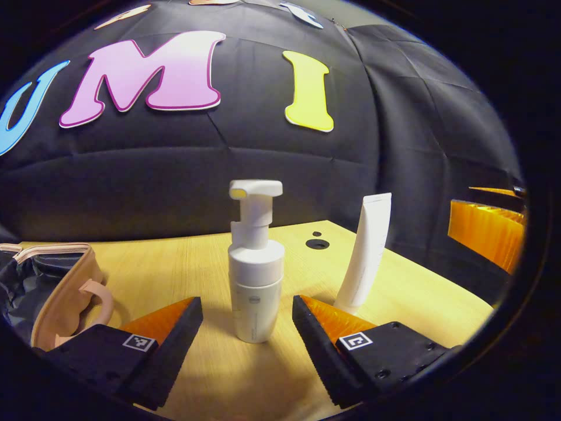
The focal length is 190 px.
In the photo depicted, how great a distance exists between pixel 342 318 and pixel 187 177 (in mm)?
360

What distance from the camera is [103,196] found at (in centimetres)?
25.6

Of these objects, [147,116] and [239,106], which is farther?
[239,106]

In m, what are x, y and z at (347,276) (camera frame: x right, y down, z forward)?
(0.077, 0.081, 0.189)

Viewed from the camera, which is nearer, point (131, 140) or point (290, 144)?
point (131, 140)

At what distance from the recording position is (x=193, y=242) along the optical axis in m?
0.38

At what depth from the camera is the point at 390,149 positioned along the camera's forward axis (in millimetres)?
554

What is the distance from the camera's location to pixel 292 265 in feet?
1.09

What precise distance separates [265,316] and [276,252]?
0.231 feet

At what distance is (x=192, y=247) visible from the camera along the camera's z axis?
35.8cm

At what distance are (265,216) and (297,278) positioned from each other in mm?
217

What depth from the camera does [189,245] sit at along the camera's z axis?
1.187ft

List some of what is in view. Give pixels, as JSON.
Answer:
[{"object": "bench", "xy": [416, 293]}]

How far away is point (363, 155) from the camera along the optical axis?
546 millimetres

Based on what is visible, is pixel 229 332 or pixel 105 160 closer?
pixel 229 332

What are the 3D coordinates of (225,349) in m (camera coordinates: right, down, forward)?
(-0.050, 0.168, 0.142)

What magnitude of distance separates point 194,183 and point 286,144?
0.22m

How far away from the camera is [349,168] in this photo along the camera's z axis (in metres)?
0.53
